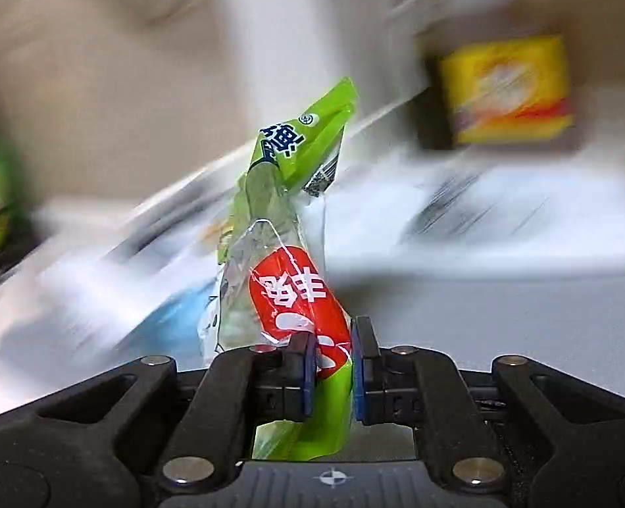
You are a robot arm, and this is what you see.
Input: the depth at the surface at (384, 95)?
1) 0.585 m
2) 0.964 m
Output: 1)
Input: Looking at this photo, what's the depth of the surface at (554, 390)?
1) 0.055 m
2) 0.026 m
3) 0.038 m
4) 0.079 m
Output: 4)
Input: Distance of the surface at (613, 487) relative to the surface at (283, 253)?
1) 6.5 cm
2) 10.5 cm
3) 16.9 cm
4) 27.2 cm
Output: 2)
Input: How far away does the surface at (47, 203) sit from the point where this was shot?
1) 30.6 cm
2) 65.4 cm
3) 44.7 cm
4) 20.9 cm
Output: 2)
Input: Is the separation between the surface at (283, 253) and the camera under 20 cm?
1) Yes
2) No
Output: 1)
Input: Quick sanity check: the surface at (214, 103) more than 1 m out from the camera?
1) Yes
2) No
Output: 2)
